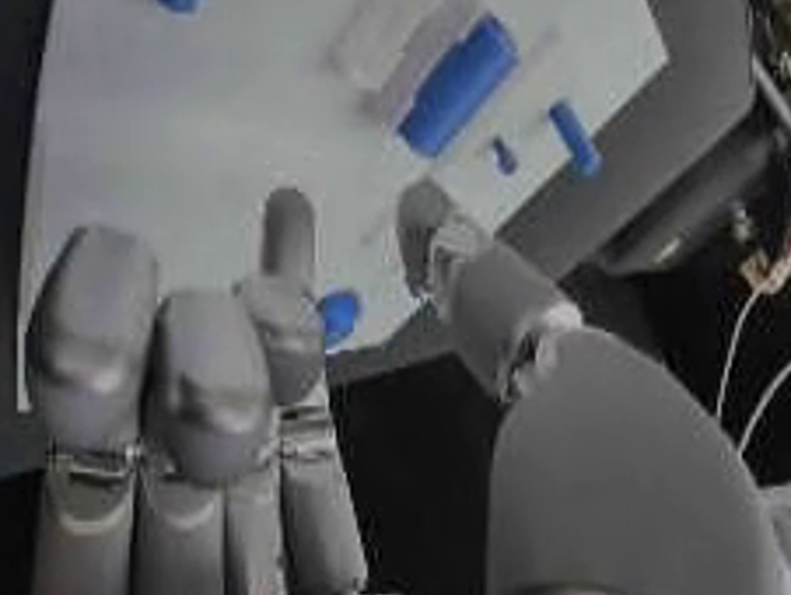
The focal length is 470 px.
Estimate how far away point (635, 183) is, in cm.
53.0
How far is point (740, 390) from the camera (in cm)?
207.7
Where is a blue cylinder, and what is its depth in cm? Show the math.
Position in the image: (467, 78)
Endpoints: (410, 145), (503, 31)
Apparent size = sqrt((503 - 410)^2 + (145 - 31)^2) = 147 px
Real size ≈ 6.1 cm
Distance = focal length * real size / apparent size = 470 * 6.1 / 147 = 19.5 cm
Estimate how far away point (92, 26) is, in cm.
12.6
